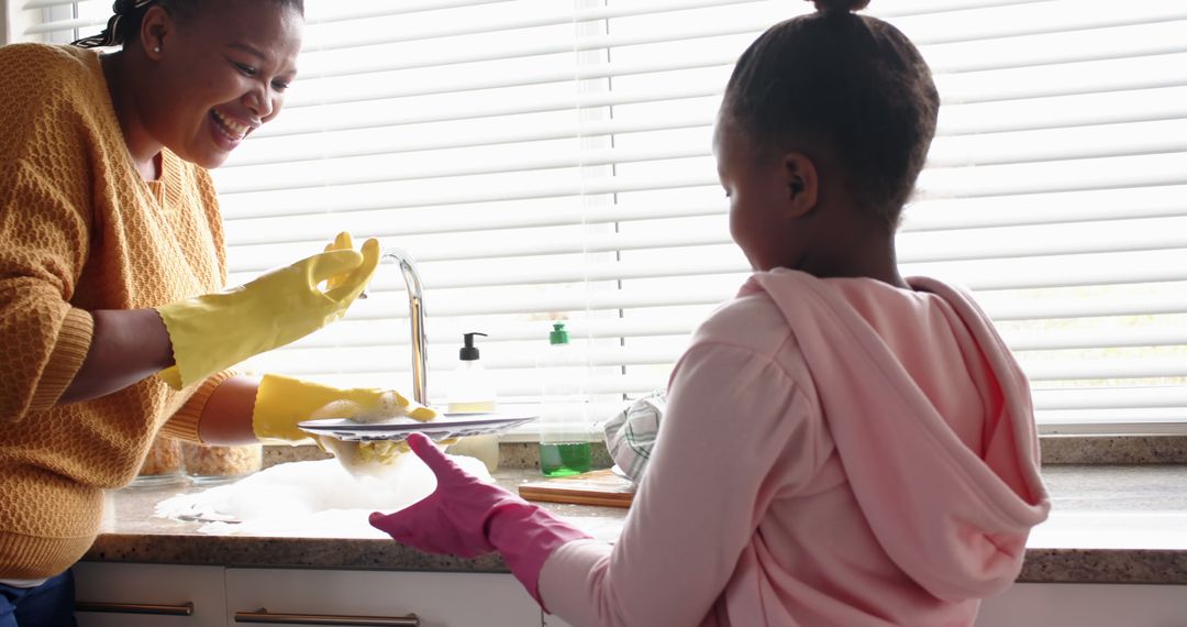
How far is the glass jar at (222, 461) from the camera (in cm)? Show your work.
Endpoints: (182, 462), (263, 462)
Actual span ≈ 14.1 cm
Span in pixels = 263 − 182 = 81 px
Focal length ≈ 1050 px
Distance from the camera = focal length × actual span ÷ span in pixels = 1050 × 14.1 ÷ 81 = 182.8 cm
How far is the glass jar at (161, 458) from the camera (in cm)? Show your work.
Endpoints: (136, 476), (183, 476)
Actual span ≈ 8.3 cm
Span in pixels = 183 − 136 = 47 px
Distance from the camera = focal length × actual span ÷ span in pixels = 1050 × 8.3 ÷ 47 = 185.4 cm
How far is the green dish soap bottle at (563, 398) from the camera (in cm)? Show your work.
Endpoints: (563, 321), (563, 477)
Actual span ≈ 26.2 cm
Span in pixels = 477 − 321 = 156 px
Distance from the camera = focal length × actual span ÷ span in pixels = 1050 × 26.2 ÷ 156 = 176.3 cm
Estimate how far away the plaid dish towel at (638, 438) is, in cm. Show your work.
Endpoints: (663, 390), (630, 482)
Actual span ≈ 13.7 cm
Span in pixels = √((663 − 630)² + (482 − 390)²) = 98 px
Distance from the camera = focal length × actual span ÷ span in pixels = 1050 × 13.7 ÷ 98 = 146.8 cm
